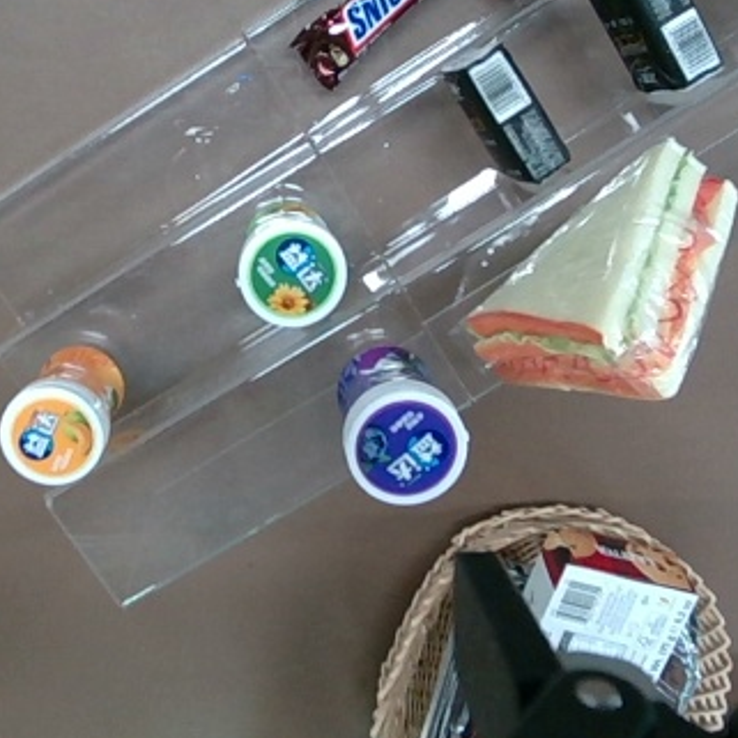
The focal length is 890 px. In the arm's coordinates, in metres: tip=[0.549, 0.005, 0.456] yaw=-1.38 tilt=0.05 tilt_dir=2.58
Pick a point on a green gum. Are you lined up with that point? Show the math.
Green gum: at (293, 270)
Going straight down, the gripper lands at: (267, 269)
Gap right in the picture ≈ 0.013 m
Gap up in the picture ≈ -0.001 m
Picture right, in the arm's axes = (cos(yaw), sin(yaw)) = (cos(-1.38), sin(-1.38)) = (0.190, -0.982)
Picture up, in the arm's axes = (-sin(yaw), cos(yaw)) = (0.982, 0.190)
Move = gap right × picture right + gap up × picture up = 0.013 × (0.190, -0.982) + (-0.001) × (0.982, 0.190) = (0.001, -0.013) m
New position = tip + move = (0.549, 0.005) + (0.001, -0.013) = (0.550, -0.008) m
Distance to move = √(0.001² + (-0.013)²) = 0.013 m
Lined up (within 0.02 m)? 0.013 < 0.02, so yes
